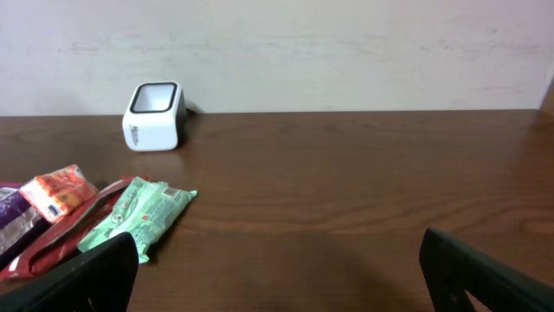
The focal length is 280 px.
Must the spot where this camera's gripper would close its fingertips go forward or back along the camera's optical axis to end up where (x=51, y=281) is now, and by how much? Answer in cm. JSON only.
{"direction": "back", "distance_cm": 2.8}

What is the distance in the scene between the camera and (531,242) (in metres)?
0.293

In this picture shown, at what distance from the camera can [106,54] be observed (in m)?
0.556

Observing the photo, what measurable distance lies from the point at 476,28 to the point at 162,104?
1.928ft

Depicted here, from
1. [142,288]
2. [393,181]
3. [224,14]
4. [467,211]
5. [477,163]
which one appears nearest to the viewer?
[142,288]

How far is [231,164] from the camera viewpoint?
0.440 meters

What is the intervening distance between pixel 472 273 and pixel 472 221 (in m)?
0.309

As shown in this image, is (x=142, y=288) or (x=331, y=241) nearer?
(x=142, y=288)

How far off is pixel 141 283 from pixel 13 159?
395 millimetres

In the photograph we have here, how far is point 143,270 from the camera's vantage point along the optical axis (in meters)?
0.278

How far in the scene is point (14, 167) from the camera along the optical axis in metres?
0.450

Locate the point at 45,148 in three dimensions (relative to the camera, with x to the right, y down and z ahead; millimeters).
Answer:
(-413, -11, 502)

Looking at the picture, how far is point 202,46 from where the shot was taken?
0.544 meters

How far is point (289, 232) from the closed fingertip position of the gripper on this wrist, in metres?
0.227

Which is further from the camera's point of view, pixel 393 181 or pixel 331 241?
pixel 393 181

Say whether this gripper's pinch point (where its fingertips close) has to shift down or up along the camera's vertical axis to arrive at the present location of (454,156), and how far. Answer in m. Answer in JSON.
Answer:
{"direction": "up", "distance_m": 0.032}

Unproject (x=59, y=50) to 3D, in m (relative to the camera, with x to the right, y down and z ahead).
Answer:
(-0.430, -0.208, 0.555)

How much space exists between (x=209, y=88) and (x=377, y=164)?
1.209 feet

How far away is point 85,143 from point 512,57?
831 mm

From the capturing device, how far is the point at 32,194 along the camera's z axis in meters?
0.296

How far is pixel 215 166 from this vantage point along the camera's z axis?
17.17 inches

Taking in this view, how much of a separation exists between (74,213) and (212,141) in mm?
245

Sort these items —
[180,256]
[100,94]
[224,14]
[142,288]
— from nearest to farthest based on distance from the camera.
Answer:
1. [142,288]
2. [180,256]
3. [224,14]
4. [100,94]

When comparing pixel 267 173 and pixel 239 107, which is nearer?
pixel 267 173

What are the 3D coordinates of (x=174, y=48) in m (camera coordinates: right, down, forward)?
(-0.196, -0.207, 0.548)

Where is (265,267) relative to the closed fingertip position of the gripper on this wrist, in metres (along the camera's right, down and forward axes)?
(-0.009, 0.076, 0.182)

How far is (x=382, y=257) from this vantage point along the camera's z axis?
28.3 cm
